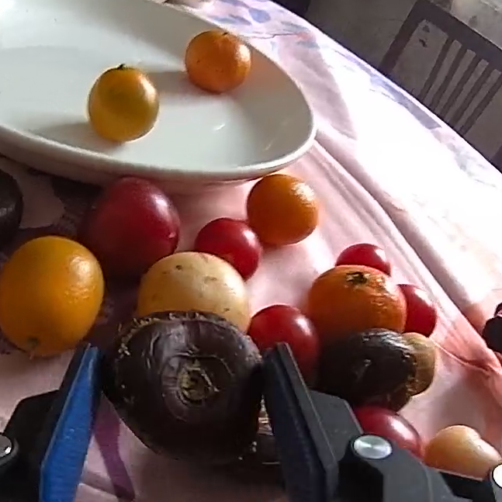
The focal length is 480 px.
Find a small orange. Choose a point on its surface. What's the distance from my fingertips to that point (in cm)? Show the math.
Where the fingertips would meet: at (180, 364), depth ≈ 13.1 cm
Small orange: at (280, 202), depth ≈ 22.3 cm
Ahead = object depth - fingertip depth = 22.3 - 13.1 = 9.2 cm
Right of the fingertips ≈ 4.7 cm
Down from the fingertips ≈ -5.2 cm
Total distance = √(ahead² + right² + down²) = √(9.2² + 4.7² + (-5.2)²) = 11.6 cm
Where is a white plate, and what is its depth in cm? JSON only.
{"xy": [8, 59], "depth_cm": 28.3}
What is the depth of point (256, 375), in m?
0.116
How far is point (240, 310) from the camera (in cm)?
16.7
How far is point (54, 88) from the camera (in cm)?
27.4
